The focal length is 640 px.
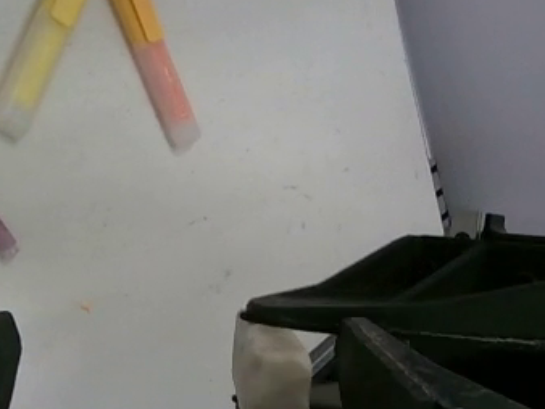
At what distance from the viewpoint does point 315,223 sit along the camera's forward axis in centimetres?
57.3

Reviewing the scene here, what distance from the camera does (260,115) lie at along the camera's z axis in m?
0.526

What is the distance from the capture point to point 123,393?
1.343 feet

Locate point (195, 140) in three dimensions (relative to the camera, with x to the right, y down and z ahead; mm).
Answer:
(-57, -47, 472)

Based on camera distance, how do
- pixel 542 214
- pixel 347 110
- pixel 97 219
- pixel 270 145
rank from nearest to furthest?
pixel 97 219 → pixel 270 145 → pixel 347 110 → pixel 542 214

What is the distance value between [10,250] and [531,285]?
29.2 cm

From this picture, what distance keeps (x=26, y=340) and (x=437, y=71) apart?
0.559m

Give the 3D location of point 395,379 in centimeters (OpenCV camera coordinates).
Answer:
(2.0, 2.9, 10.4)

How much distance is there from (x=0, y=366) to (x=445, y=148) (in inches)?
27.77

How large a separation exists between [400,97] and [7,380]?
0.610 metres

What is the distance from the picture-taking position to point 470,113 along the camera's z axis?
29.40 inches

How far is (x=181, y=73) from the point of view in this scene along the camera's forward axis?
18.27 inches

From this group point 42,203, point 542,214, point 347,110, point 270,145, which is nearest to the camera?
point 42,203

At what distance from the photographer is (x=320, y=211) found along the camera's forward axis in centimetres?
58.0

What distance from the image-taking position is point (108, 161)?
41.2cm

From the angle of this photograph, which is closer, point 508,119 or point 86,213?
point 86,213

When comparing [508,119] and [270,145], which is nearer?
[270,145]

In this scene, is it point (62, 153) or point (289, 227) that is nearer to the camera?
point (62, 153)

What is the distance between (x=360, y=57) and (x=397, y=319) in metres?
0.515

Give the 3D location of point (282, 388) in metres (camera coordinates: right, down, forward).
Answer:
(0.002, 0.038, 0.130)

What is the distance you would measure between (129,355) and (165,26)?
23.3 centimetres

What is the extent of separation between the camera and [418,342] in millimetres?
156

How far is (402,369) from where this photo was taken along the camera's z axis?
107 millimetres
